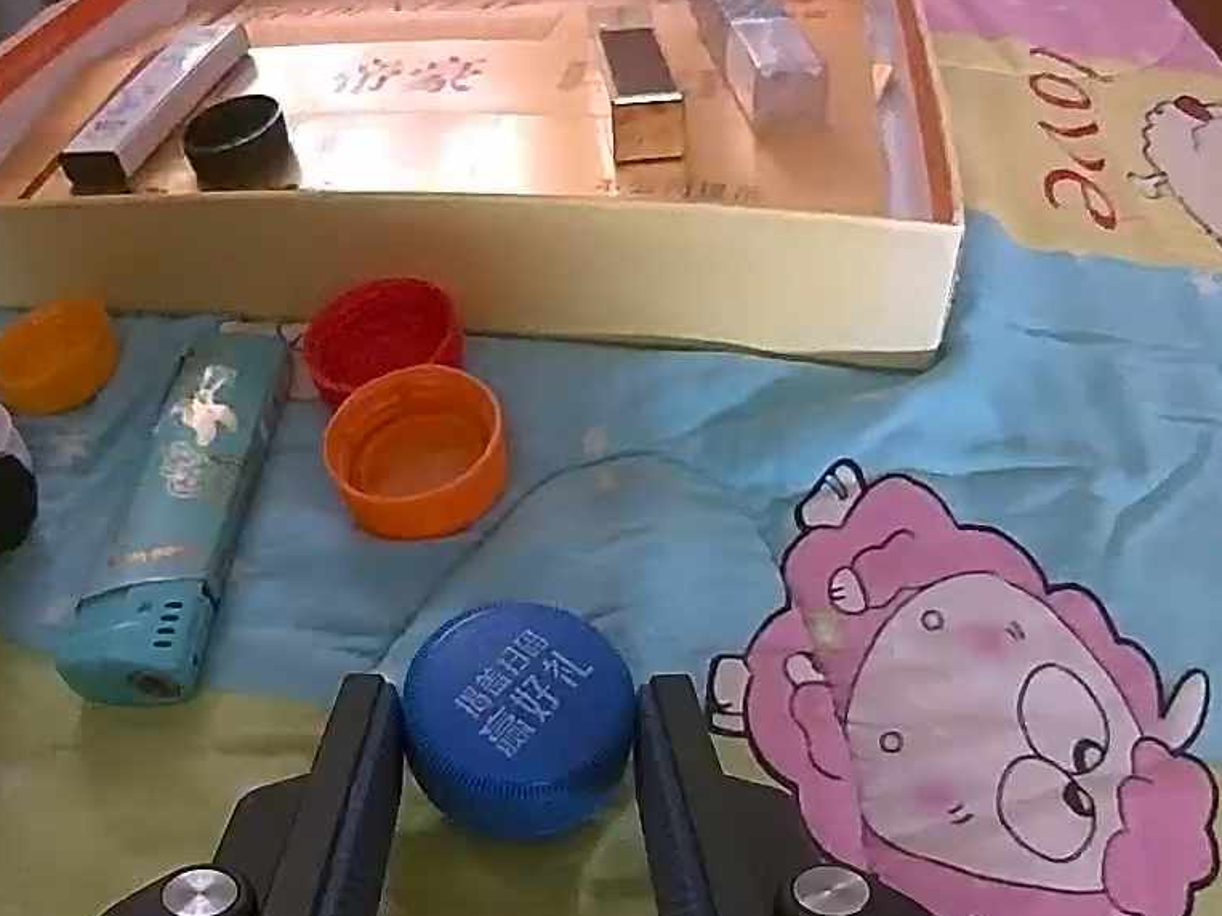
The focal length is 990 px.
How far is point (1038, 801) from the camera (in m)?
0.117
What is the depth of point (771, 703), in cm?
13.5
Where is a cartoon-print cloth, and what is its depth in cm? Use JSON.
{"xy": [1105, 442], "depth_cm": 16.0}
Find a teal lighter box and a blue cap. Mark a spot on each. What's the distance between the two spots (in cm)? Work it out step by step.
Teal lighter box: at (184, 514), depth ≈ 16.0 cm
Blue cap: at (521, 718), depth ≈ 11.5 cm
Gap across the image ≈ 6.1 cm
Depth gap = 16.0 - 11.5 = 4.5 cm
Total distance = √(gap across the image² + depth gap²) = √(6.1² + 4.5²) = 7.6 cm
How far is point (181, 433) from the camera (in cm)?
17.4
